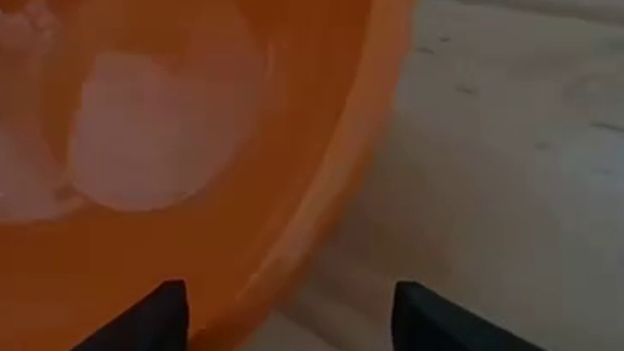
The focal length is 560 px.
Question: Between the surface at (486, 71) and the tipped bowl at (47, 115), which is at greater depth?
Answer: The tipped bowl at (47, 115).

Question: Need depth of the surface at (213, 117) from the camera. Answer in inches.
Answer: 7.6 inches.

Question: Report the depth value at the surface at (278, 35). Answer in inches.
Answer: 7.2 inches.

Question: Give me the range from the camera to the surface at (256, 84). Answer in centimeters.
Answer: 18.9 centimeters.

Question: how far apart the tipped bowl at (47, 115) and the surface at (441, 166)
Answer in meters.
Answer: 0.144 meters.

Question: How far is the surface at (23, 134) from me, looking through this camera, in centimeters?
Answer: 20.1 centimeters.

